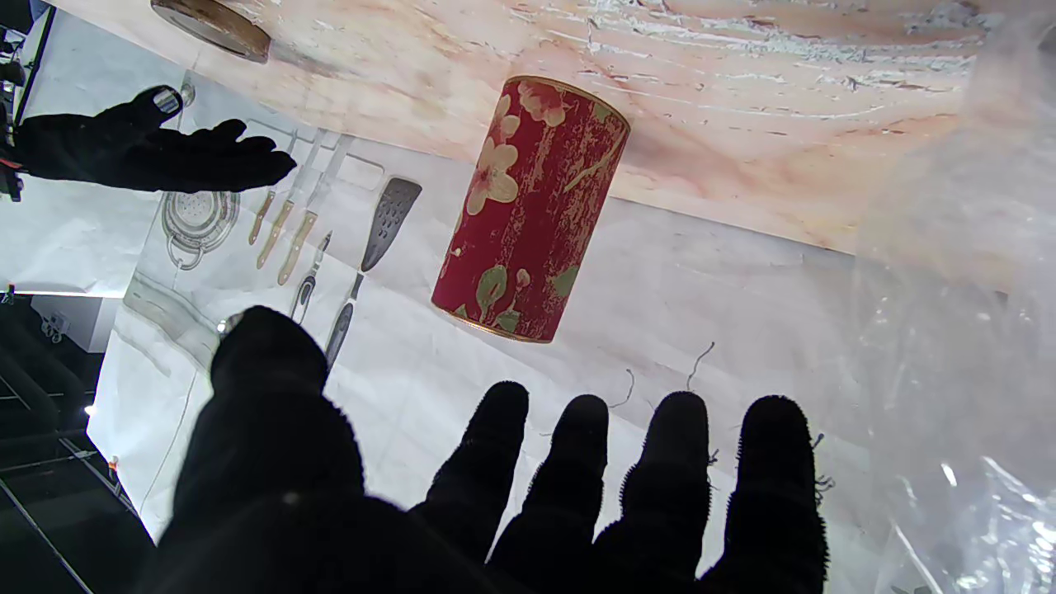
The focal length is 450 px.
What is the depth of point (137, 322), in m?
1.057
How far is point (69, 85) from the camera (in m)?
2.350
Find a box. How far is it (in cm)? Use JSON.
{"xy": [529, 209], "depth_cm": 30.1}
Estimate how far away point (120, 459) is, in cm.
100.0
